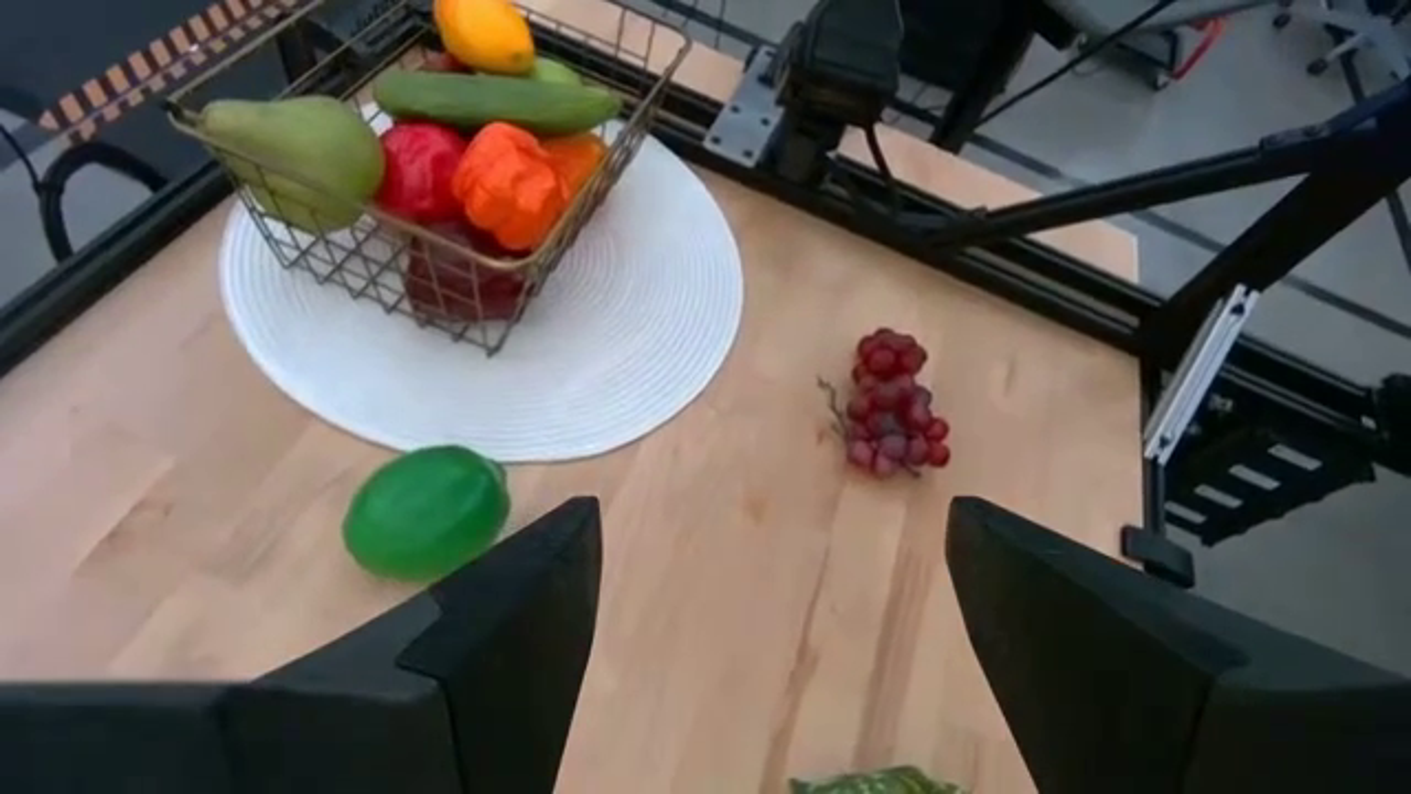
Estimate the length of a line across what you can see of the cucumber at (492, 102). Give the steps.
Actual span: about 16.4 cm
Edge pixels: (373, 95), (617, 110)
Span in the image = sqrt((617 - 373)^2 + (110 - 95)^2) = 244 px
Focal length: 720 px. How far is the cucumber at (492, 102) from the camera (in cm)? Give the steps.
Distance from the camera = focal length * actual span / span in the image = 720 * 16.4 / 244 = 48.4 cm
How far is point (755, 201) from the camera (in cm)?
63.6
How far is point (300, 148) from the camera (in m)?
0.404
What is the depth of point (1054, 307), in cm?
63.7
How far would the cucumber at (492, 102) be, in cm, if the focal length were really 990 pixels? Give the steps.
Distance from the camera = focal length * actual span / span in the image = 990 * 16.4 / 244 = 66.5 cm
